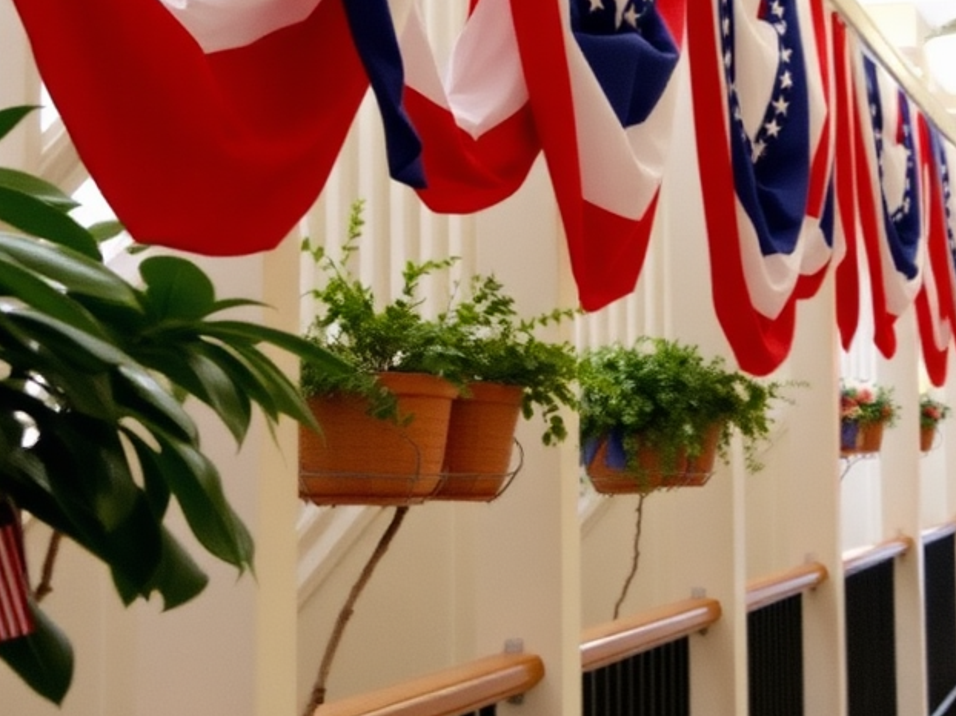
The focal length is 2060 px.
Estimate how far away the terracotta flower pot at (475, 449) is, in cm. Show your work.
Opposite edges: (493, 382), (463, 501)
True size ~ 15.1 cm
Apparent size = sqrt((493 - 463)**2 + (501 - 382)**2) = 123 px
Depth = focal length * true size / apparent size = 2060 * 15.1 / 123 = 252.9 cm
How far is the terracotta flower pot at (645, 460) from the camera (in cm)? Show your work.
Opposite edges: (585, 465), (719, 452)
True size ~ 25.3 cm
Apparent size = sqrt((719 - 585)**2 + (465 - 452)**2) = 135 px
Depth = focal length * true size / apparent size = 2060 * 25.3 / 135 = 386.1 cm
